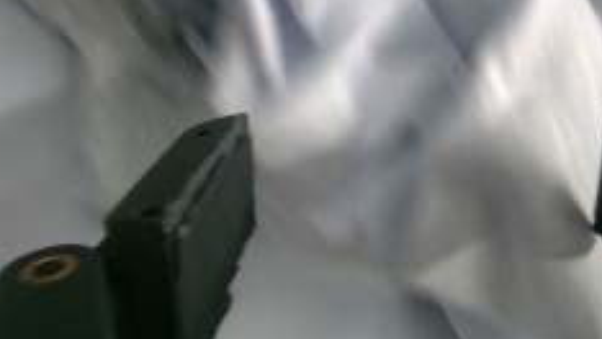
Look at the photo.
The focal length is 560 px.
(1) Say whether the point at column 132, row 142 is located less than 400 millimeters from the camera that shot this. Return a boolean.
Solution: true
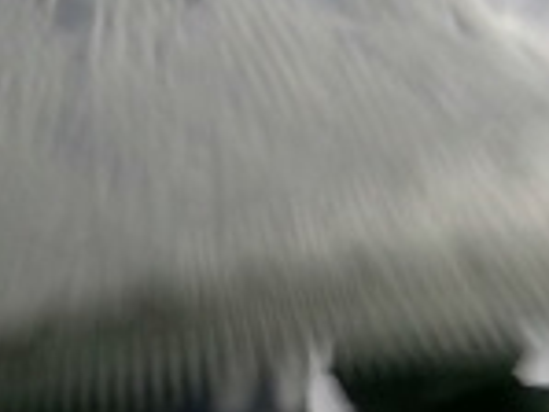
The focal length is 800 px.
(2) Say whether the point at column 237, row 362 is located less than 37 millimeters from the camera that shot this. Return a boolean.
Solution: false
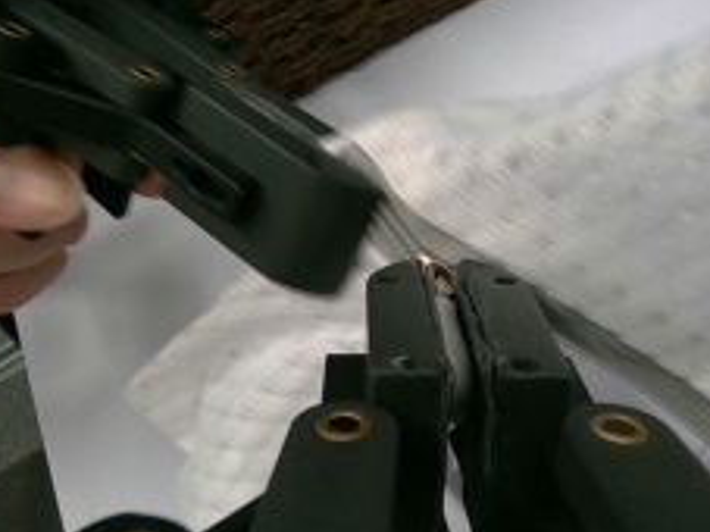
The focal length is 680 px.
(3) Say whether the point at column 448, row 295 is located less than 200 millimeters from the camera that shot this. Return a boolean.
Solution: true
